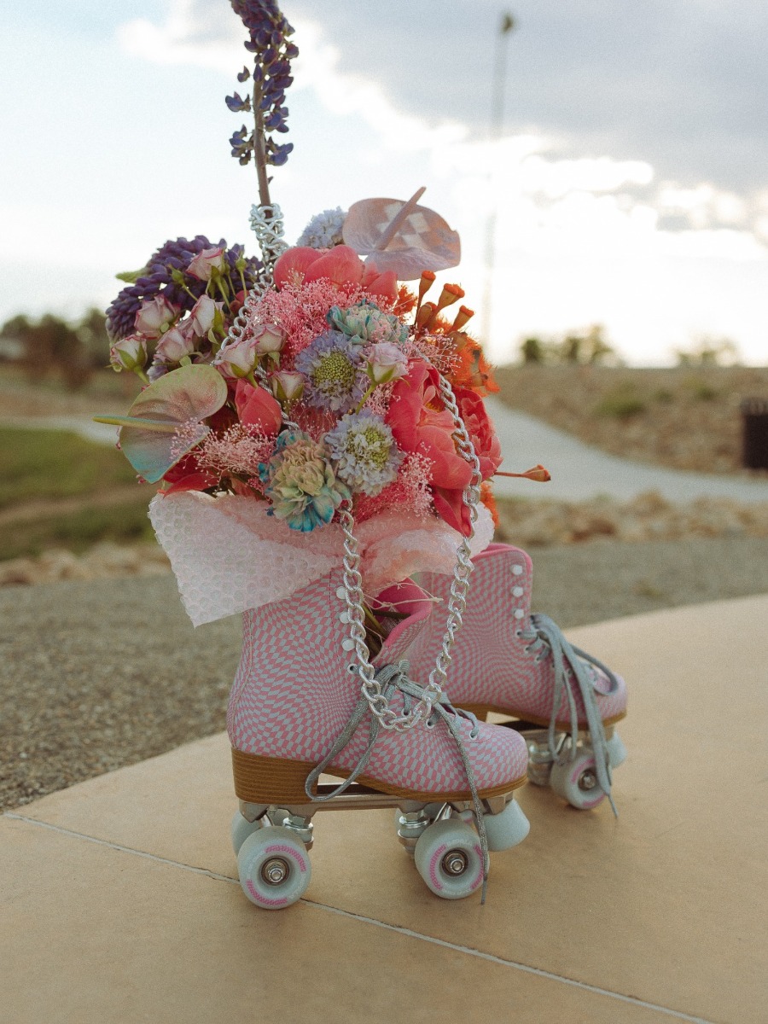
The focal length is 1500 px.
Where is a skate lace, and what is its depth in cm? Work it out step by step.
Pixel: (439, 712)
Edge pixels: (357, 705), (486, 835)
Span in the image = √((486 − 357)² + (835 − 705)²) = 183 px
Real span ≈ 15.4 cm
Depth = focal length × real span ÷ span in the image = 1500 × 15.4 ÷ 183 = 126.2 cm
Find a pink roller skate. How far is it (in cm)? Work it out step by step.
Pixel: (359, 747)
Edge pixels: (242, 642), (485, 860)
Span in the image = √((485 − 242)² + (860 − 642)²) = 326 px
Real span ≈ 27.3 cm
Depth = focal length × real span ÷ span in the image = 1500 × 27.3 ÷ 326 = 125.6 cm
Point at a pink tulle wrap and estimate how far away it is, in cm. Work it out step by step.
Pixel: (288, 558)
Edge pixels: (168, 552), (491, 539)
Span in the image = √((491 − 168)² + (552 − 539)²) = 323 px
Real span ≈ 26.5 cm
Depth = focal length × real span ÷ span in the image = 1500 × 26.5 ÷ 323 = 123.1 cm
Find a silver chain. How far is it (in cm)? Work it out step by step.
Pixel: (452, 599)
Edge pixels: (382, 725), (446, 381)
Span in the image = √((446 − 382)² + (725 − 381)²) = 350 px
Real span ≈ 28.8 cm
Depth = focal length × real span ÷ span in the image = 1500 × 28.8 ÷ 350 = 123.4 cm
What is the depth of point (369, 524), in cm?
124.7
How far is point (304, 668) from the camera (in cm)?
124.4
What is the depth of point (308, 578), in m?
1.23
